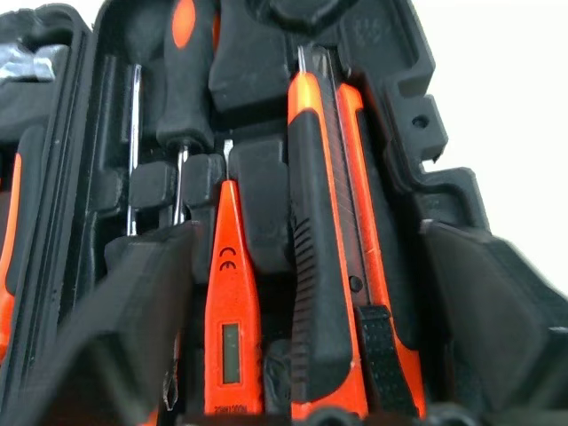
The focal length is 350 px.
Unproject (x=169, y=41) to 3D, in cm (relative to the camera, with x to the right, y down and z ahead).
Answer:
(-5.0, -7.8, 15.6)

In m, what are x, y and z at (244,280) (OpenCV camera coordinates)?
(-0.011, 0.019, 0.103)

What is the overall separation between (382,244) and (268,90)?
75 mm

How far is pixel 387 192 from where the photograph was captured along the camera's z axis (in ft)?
0.366

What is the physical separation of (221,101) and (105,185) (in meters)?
0.057

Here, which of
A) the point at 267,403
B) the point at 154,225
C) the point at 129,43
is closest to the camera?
the point at 267,403

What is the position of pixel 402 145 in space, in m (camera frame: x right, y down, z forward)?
(0.037, -0.021, 0.107)

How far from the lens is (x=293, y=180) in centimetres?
10.7

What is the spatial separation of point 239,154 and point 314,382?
80mm

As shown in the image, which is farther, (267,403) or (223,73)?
(223,73)

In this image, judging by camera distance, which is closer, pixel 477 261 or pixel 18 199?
pixel 477 261

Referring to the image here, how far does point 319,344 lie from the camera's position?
74 mm

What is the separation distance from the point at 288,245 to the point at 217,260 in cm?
2.2

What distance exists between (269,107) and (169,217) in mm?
57

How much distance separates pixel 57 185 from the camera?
0.137 meters

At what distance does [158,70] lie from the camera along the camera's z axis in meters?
0.160

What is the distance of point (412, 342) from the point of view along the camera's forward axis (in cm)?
9.2

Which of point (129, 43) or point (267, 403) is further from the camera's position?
point (129, 43)

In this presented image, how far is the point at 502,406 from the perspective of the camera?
6.8cm

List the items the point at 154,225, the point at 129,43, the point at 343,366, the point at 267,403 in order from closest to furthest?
the point at 343,366 < the point at 267,403 < the point at 154,225 < the point at 129,43

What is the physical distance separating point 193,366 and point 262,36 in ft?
0.427

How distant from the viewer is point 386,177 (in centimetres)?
11.1

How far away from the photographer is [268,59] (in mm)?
143
